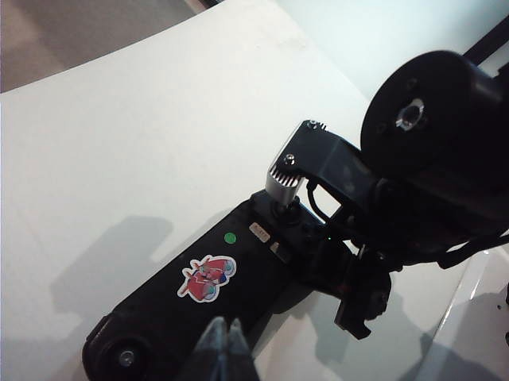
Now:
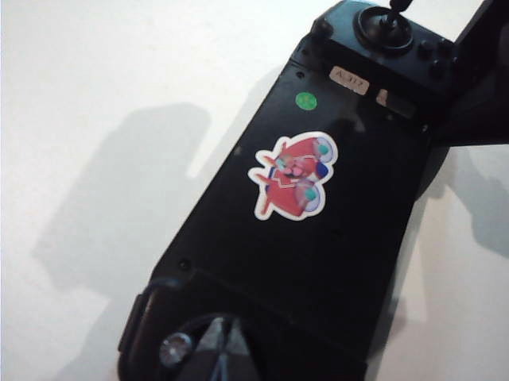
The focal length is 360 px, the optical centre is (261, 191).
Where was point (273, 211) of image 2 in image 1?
[187, 294]
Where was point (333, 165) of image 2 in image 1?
[230, 277]
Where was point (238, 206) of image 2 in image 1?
[170, 286]
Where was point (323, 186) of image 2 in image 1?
[220, 287]
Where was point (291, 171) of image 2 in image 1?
[205, 275]
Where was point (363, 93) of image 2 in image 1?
[264, 241]
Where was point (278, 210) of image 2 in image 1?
[190, 294]
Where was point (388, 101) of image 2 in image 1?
[277, 249]
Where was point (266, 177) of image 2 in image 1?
[190, 274]
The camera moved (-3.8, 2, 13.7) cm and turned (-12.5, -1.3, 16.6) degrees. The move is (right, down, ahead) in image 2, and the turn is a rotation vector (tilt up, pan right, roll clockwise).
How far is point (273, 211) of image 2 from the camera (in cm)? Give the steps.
In image 1: (187, 294)
Lens distortion: small
With the camera's turn undone = (187, 294) rotated by (12.5, 1.3, -16.6) degrees = (218, 228)
Parallax in x = 218 - 273 = -55 px
Pixels from centre = 218 - 261 = -43 px
Depth = (focal length * move right - pixels from centre * move ahead) / parallax = (360 * (-3.8) - (-43) * 13.7) / (-55) = (-1368 - (-589.1)) / (-55) = -778.9 / (-55) = 14.2 cm
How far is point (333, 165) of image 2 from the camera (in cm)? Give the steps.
In image 1: (230, 277)
Lens distortion: small
With the camera's turn undone = (230, 277) rotated by (12.5, 1.3, -16.6) degrees = (253, 202)
Parallax in x = 253 - 333 = -80 px
Pixels from centre = 253 - 261 = -8 px
Depth = (focal length * move right - pixels from centre * move ahead) / parallax = (360 * (-3.8) - (-8) * 13.7) / (-80) = (-1368 - (-109.6)) / (-80) = -1258.4 / (-80) = 15.7 cm
